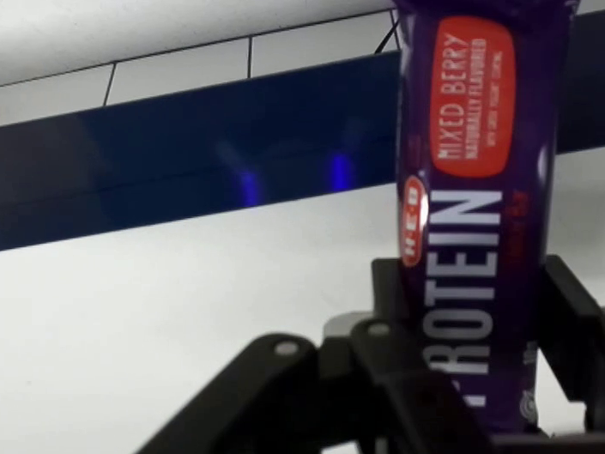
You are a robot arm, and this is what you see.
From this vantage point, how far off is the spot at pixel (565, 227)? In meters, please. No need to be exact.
0.22
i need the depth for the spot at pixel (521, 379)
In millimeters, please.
151
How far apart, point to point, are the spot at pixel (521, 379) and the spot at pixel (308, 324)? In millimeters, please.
126
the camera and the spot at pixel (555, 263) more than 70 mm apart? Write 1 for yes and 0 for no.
1
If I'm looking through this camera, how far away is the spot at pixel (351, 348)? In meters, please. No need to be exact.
0.12
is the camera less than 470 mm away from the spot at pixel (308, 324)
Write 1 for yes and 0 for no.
1
